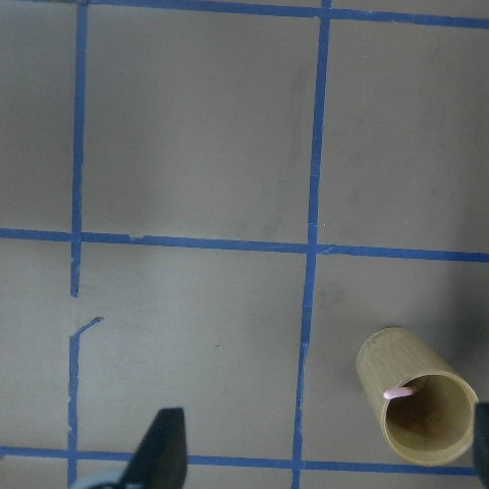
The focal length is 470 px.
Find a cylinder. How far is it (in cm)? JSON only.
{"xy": [426, 425], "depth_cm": 44.9}
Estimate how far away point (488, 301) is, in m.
0.509
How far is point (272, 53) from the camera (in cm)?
47.9
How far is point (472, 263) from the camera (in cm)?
50.5
